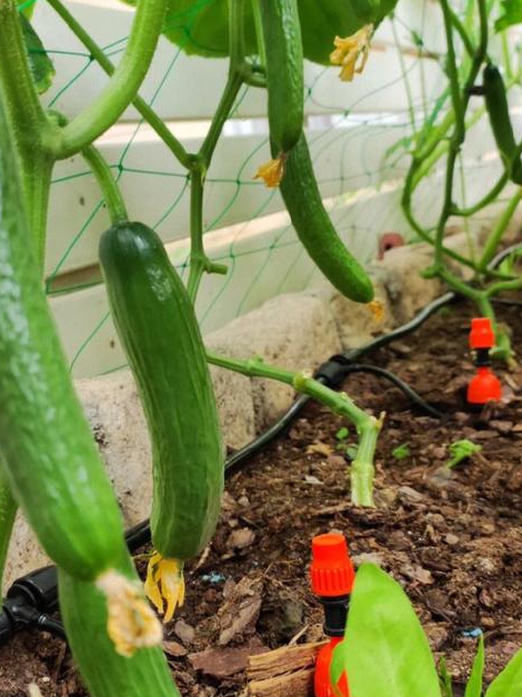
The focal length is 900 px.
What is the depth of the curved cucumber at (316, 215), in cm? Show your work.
Edges: (292, 148), (365, 305)
Physical span ≈ 7.0 cm
Span in the image = √((365 - 292)² + (305 - 148)²) = 173 px
Depth = focal length × physical span / span in the image = 900 × 7.0 / 173 = 36.4 cm
